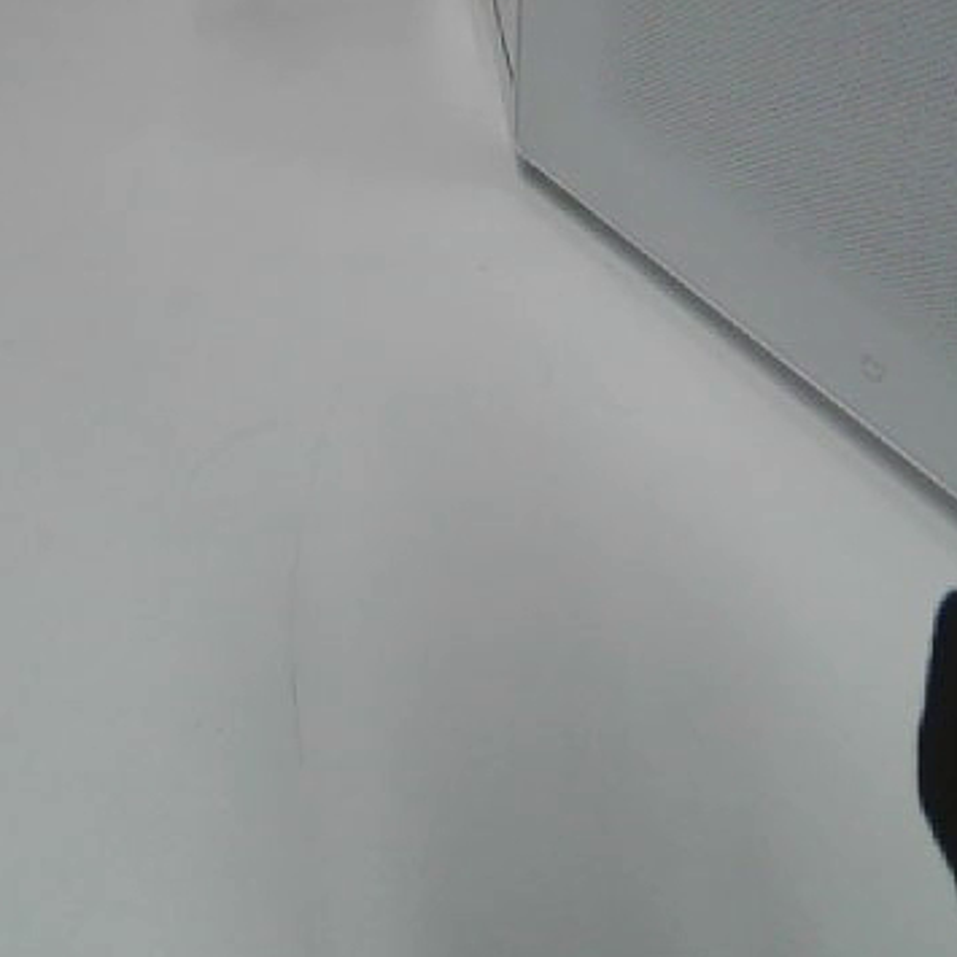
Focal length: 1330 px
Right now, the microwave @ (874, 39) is 11.6 inches from the gripper tips.
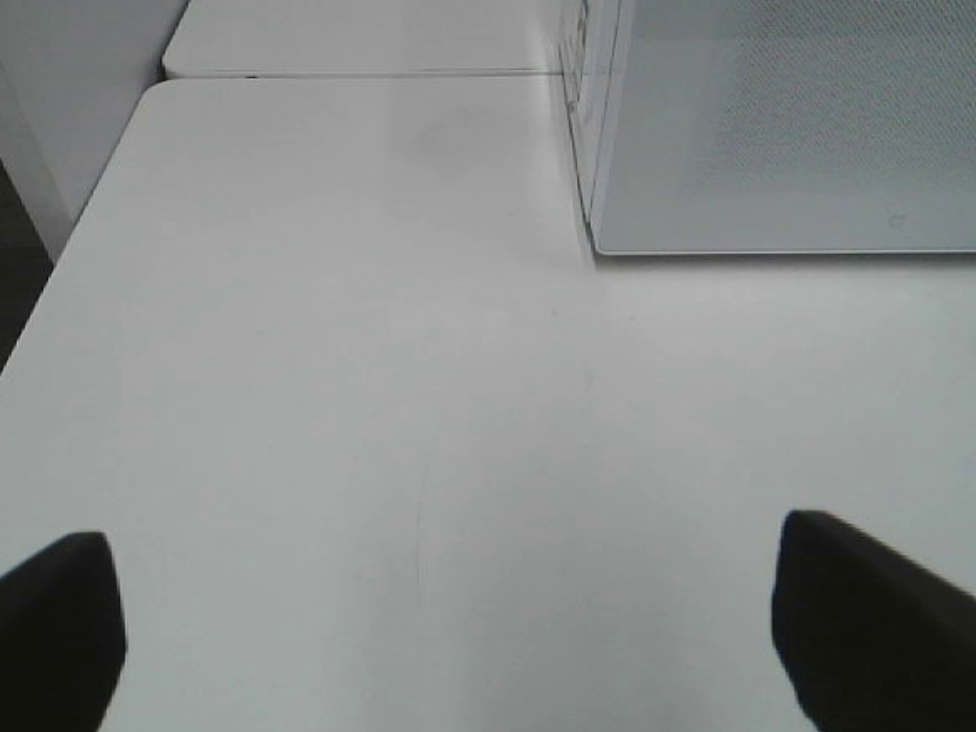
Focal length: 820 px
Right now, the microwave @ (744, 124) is 15.9 inches from the gripper tips.
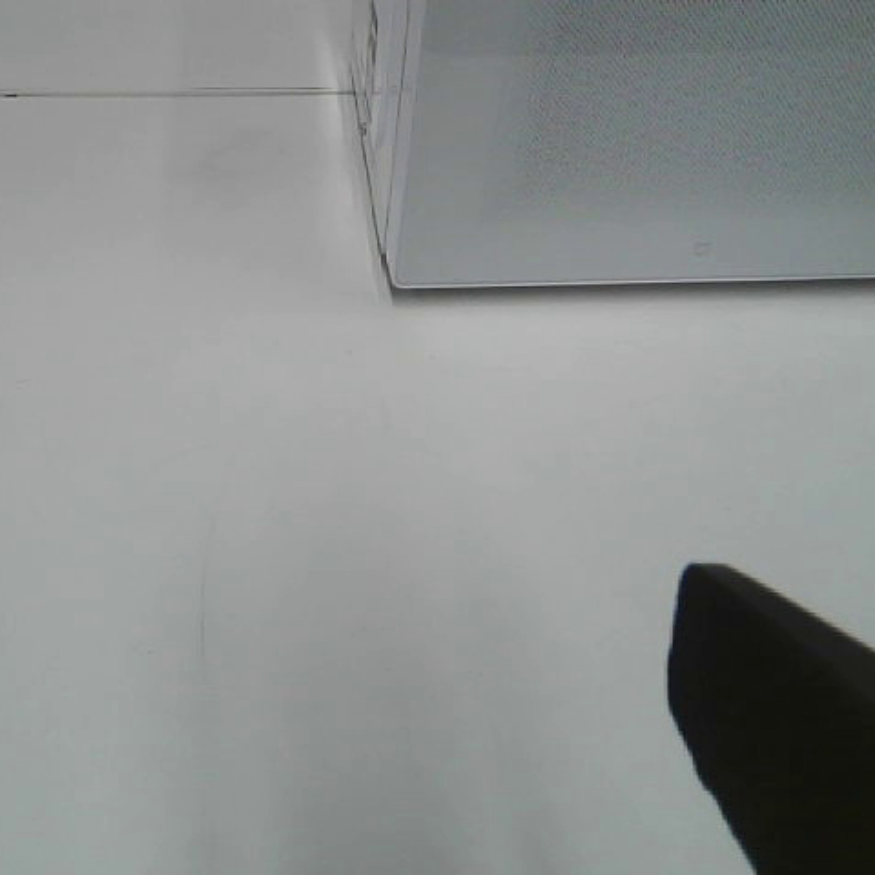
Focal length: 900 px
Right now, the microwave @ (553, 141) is 15.7 inches from the gripper tips.
